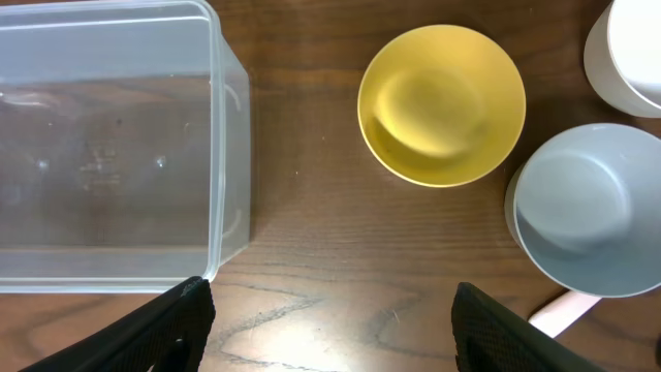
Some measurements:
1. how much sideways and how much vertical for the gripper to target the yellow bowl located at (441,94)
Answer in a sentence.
Pointing the fingers straight at the yellow bowl located at (441,94) calls for a shift of 9.6 cm to the right and 2.2 cm up.
